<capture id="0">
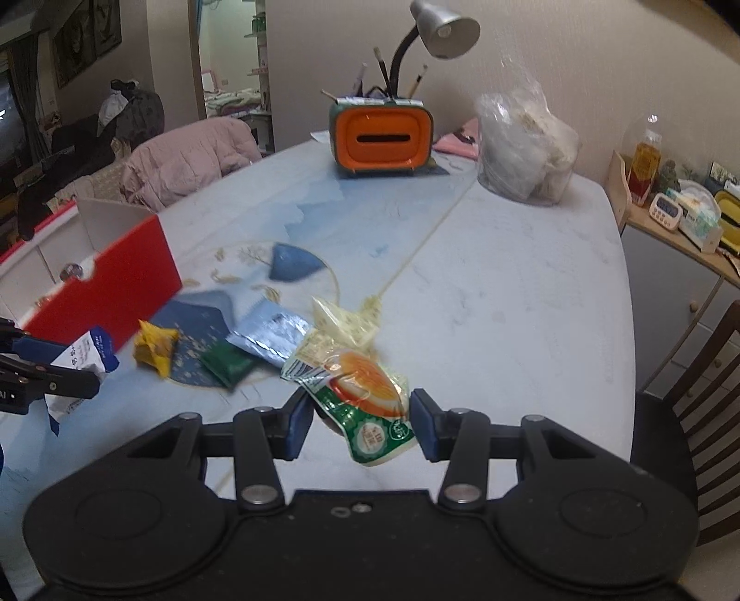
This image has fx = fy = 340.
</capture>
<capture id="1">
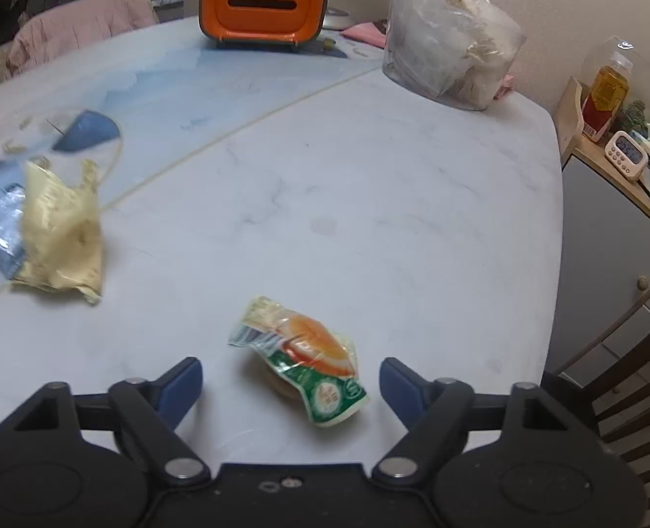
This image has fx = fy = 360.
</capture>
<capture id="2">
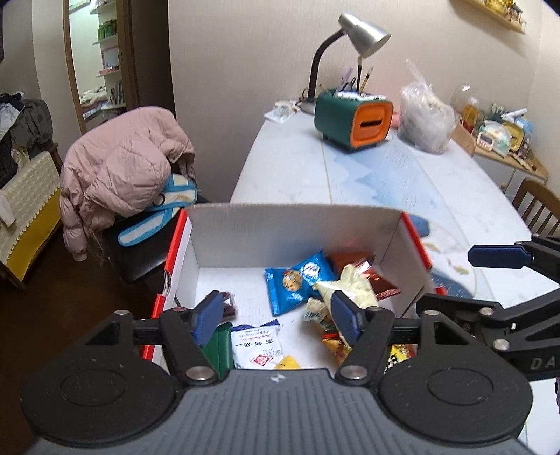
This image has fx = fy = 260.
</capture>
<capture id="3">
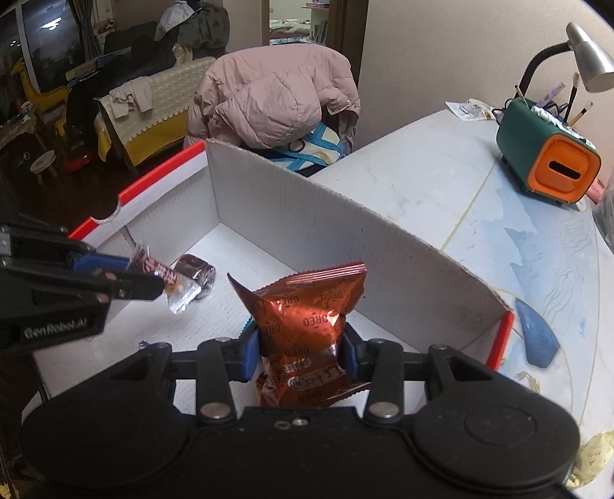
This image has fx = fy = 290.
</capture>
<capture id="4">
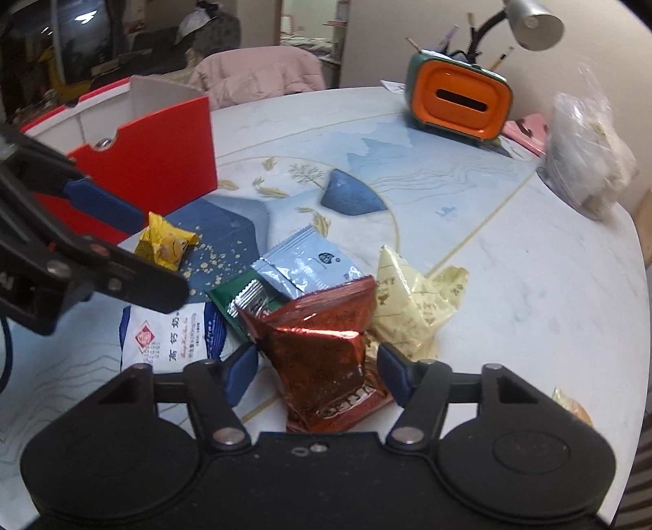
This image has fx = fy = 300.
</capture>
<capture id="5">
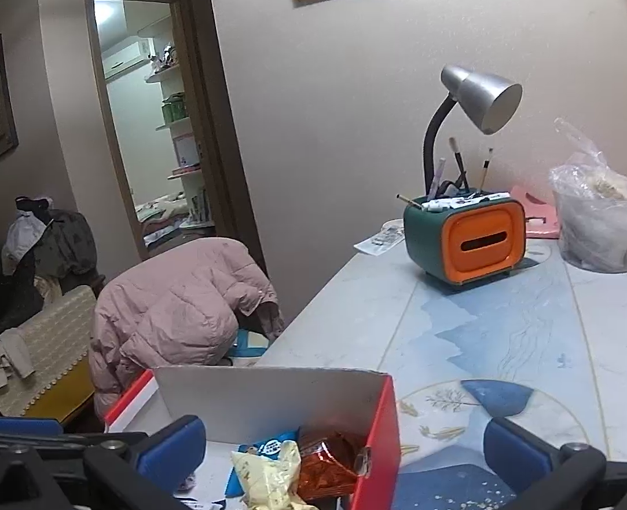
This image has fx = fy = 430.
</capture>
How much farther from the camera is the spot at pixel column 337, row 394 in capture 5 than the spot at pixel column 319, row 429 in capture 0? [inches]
5.0 inches

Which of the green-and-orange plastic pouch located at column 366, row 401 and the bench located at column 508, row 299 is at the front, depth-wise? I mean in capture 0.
the green-and-orange plastic pouch

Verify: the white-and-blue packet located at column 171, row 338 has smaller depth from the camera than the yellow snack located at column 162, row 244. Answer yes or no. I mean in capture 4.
yes

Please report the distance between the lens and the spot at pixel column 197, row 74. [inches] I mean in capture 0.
64.0 inches

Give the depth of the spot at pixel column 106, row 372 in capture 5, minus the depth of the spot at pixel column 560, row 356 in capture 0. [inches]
29.7 inches

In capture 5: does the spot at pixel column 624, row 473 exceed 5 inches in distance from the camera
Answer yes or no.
no

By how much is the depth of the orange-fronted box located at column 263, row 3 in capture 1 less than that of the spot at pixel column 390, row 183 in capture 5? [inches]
31.5 inches

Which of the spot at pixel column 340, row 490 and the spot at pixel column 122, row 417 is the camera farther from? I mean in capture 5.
the spot at pixel column 122, row 417

